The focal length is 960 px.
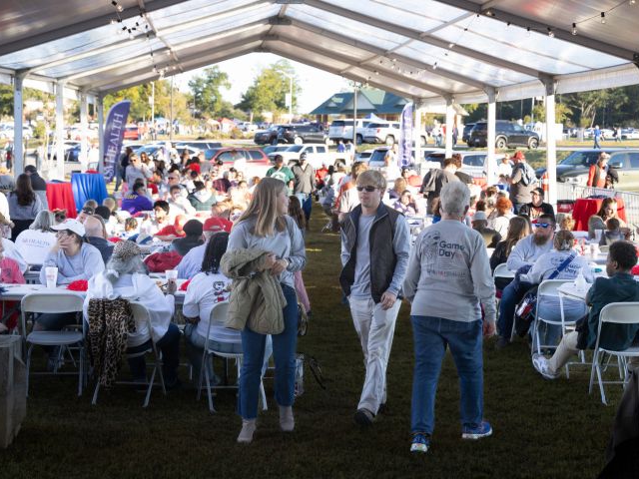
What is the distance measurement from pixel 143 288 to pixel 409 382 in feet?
7.19

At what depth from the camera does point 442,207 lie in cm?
537

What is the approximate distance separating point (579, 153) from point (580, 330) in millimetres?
20974

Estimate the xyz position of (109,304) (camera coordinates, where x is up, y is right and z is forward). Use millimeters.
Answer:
(-433, -1392, 6349)

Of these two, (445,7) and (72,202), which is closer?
(445,7)

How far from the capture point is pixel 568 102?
7141cm

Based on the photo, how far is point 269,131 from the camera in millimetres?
55681

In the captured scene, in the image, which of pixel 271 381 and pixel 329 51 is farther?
pixel 329 51

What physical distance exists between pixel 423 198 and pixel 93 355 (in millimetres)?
10255

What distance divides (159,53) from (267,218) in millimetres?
18046

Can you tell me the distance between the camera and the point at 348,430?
5.96m

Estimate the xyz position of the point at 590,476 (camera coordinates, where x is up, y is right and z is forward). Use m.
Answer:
(-1.27, 1.46, 5.16)

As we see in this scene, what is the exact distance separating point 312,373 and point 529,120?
202 feet

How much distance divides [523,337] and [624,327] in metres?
2.57

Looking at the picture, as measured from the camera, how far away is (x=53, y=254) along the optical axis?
25.3 ft

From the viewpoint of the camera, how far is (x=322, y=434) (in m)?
5.86

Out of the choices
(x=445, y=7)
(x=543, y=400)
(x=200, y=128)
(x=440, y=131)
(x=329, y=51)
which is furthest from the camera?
(x=200, y=128)

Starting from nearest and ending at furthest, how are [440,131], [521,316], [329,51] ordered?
[521,316], [329,51], [440,131]

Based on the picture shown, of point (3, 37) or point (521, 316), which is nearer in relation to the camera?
point (521, 316)

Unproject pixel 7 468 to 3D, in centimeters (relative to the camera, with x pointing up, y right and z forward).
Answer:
(-123, -168, 516)

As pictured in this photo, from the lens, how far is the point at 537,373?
25.4 ft

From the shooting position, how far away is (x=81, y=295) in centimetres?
673

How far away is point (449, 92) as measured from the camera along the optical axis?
80.2 ft
